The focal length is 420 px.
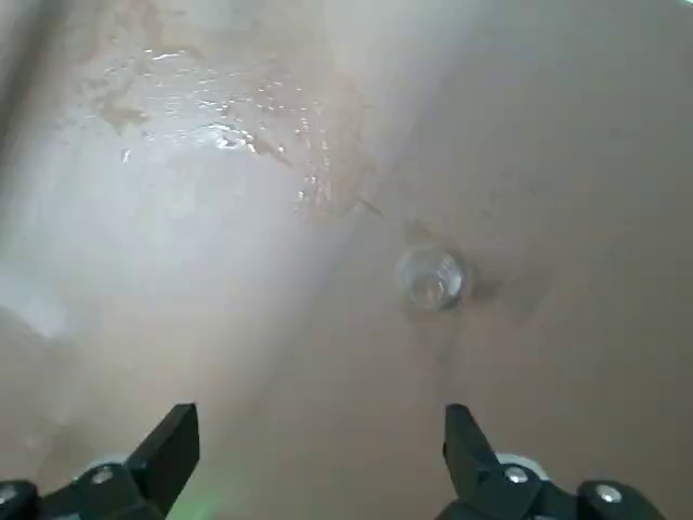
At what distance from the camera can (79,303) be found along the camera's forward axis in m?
0.69

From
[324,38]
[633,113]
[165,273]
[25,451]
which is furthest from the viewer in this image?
[25,451]

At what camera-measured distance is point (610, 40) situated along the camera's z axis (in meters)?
0.50

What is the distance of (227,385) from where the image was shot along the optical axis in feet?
2.10

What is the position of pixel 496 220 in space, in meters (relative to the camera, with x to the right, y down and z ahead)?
(0.192, -0.053, 0.541)

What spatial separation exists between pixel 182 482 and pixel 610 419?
56.7cm

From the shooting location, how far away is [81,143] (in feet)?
2.19

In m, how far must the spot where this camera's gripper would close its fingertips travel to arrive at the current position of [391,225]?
0.43

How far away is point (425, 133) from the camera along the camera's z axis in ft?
1.81

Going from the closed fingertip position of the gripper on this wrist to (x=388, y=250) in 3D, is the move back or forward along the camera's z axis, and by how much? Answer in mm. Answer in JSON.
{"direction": "forward", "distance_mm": 418}

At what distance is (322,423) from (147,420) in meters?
0.29

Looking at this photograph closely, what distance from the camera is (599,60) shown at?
1.649 feet

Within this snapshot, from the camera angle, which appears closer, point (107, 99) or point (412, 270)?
point (412, 270)

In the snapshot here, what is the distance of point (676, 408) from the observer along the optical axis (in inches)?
20.02

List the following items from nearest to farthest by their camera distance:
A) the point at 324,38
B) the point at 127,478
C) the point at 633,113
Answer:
the point at 127,478 < the point at 633,113 < the point at 324,38

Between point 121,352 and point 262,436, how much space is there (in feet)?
0.88

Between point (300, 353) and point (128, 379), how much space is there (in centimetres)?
30.1

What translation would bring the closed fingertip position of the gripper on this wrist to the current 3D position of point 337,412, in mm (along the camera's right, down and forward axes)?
(-7, 163, 449)

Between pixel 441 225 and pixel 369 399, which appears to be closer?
pixel 441 225

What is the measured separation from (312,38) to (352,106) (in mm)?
112

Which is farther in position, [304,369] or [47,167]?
[47,167]

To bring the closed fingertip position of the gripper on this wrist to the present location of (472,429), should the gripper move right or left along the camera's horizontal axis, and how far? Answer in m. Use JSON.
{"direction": "right", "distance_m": 0.044}

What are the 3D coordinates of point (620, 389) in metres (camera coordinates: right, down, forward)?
(0.342, 0.160, 0.521)

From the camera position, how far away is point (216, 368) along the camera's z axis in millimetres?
642

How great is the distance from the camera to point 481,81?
1.750 ft

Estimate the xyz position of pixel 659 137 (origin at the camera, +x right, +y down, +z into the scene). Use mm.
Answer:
(370, -148, 494)

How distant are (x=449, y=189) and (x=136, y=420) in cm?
60.9
